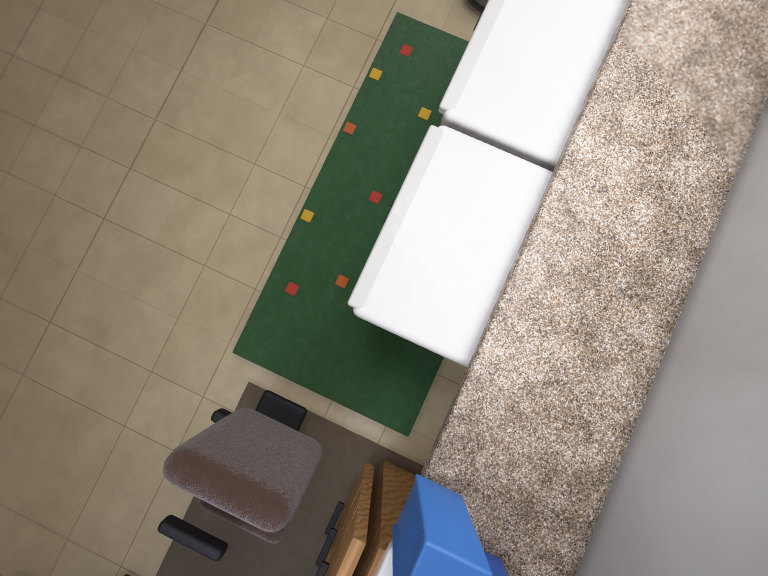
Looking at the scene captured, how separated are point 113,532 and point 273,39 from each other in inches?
112.40

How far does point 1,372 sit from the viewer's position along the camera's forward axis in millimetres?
1912

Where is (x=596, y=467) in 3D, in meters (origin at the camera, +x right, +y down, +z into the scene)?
(0.555, 0.469, 0.909)

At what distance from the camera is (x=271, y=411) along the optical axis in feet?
5.615

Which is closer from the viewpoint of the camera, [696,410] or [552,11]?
[696,410]

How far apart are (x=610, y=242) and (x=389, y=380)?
124.0 cm

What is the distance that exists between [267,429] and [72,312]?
1.566 m

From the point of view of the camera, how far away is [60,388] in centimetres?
189.9

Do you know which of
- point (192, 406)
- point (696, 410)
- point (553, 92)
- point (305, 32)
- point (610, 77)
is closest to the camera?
point (696, 410)

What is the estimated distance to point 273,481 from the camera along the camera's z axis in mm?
919

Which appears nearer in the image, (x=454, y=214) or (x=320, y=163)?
(x=454, y=214)

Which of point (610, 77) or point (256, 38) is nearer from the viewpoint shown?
point (610, 77)

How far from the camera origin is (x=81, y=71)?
2.034m

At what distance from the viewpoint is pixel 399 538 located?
0.795 meters

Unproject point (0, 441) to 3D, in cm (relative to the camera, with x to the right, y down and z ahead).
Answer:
(-207.6, 83.1, 188.4)

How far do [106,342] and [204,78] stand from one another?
1593mm

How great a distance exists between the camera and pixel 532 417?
36.26 inches

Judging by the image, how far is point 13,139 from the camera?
6.597ft

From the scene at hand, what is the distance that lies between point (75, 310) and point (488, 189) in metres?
2.248

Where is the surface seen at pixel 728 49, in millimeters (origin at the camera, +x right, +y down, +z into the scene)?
(976, -676, 986)

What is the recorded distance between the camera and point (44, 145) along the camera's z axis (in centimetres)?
200.5

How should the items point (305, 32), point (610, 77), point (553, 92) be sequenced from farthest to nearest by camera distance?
1. point (305, 32)
2. point (553, 92)
3. point (610, 77)

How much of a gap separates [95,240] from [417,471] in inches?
85.87
